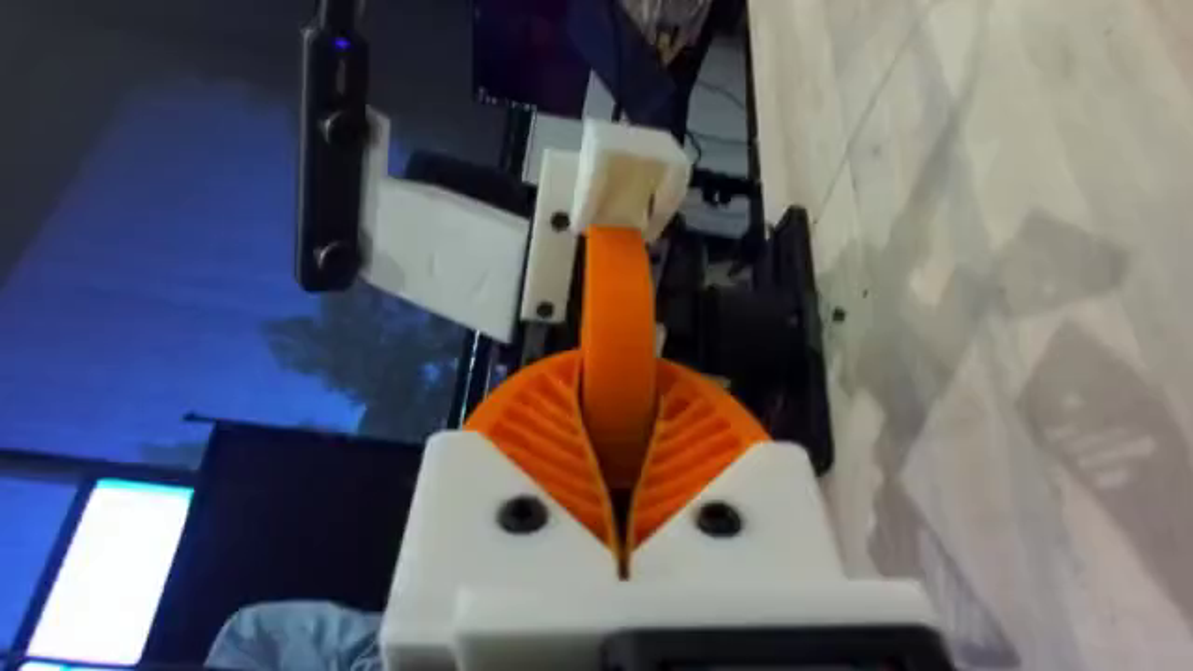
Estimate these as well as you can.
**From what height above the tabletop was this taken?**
The camera is 20.0 cm above the tabletop.

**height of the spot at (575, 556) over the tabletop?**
The spot at (575, 556) is 18.5 cm above the tabletop.

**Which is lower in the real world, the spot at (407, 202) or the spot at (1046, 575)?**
The one that's lower is the spot at (1046, 575).

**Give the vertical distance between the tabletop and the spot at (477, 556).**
Relative to the tabletop, the height of the spot at (477, 556) is 19.9 cm.

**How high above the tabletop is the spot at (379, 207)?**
Measured up from the tabletop, the spot at (379, 207) is at 27.0 cm.

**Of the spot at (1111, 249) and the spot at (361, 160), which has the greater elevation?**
The one that's higher is the spot at (361, 160).

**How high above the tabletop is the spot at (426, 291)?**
The spot at (426, 291) is 24.1 cm above the tabletop.

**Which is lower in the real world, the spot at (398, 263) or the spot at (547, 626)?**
Of the spot at (398, 263) and the spot at (547, 626), the spot at (547, 626) is lower.

